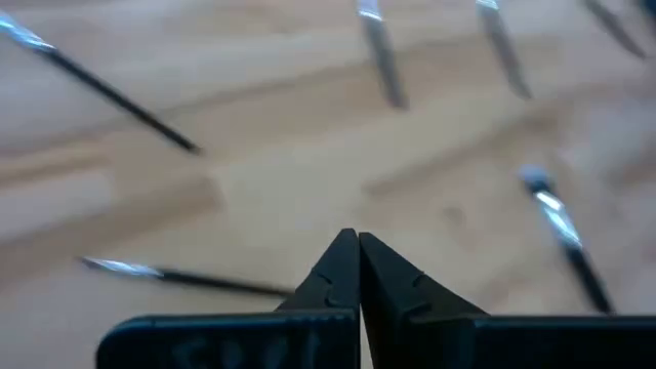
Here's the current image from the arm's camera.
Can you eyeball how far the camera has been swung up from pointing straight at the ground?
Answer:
24 degrees
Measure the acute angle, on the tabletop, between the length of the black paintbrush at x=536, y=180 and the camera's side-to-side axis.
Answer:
61 degrees
